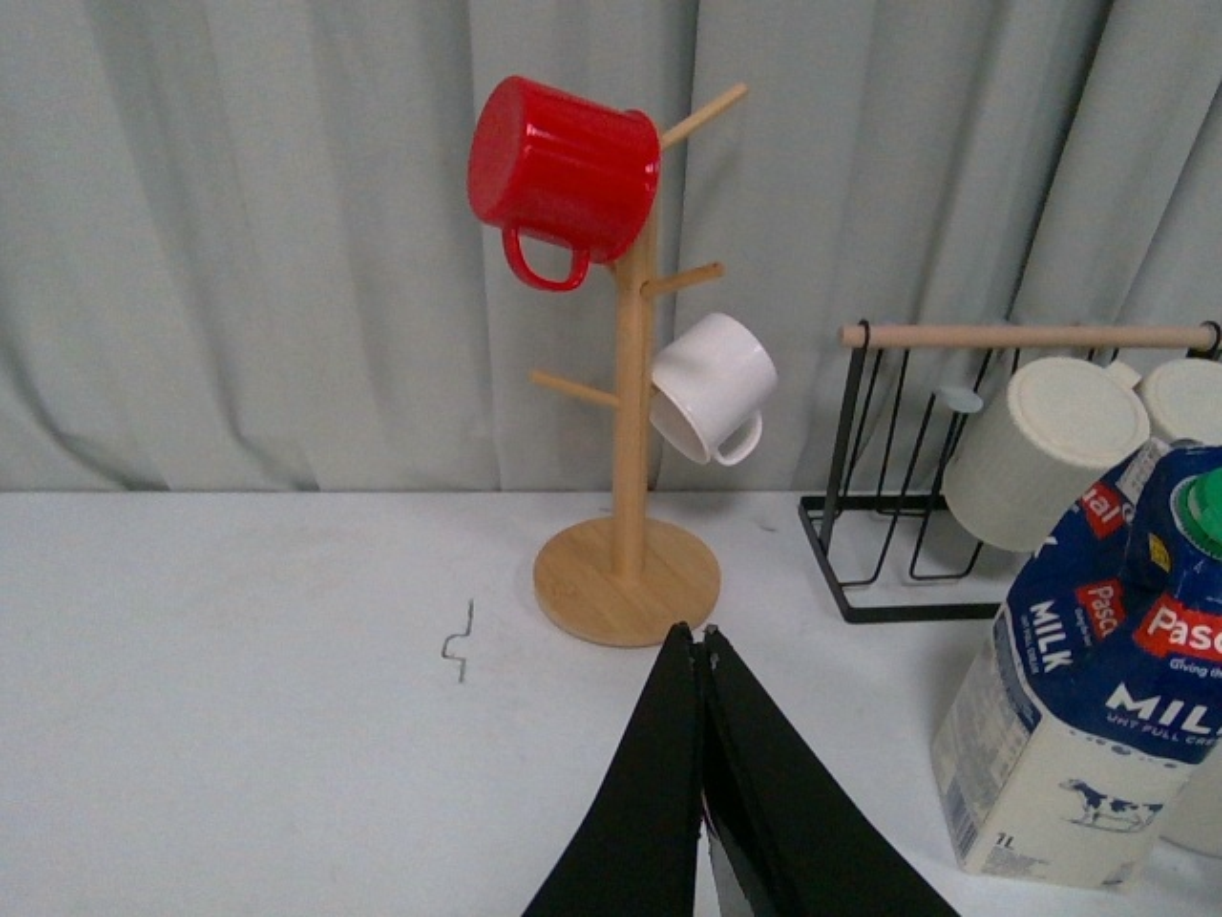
**To bring the camera into contact with one of the cup or the green cap near (1198, 507), which needs more travel?**
the cup

**One person says the green cap near (1198, 507) is left of the cup in the camera view; another says right. Which word did the correct person use: left or right?**
right

**With fake shallow focus locked on the nearest part of the scene, which of the green cap near (1198, 507) or the cup would look softer?**
the cup

**After turning the image a quarter turn clockwise, would the cup sit above or below the green cap near (1198, 507)?**
above

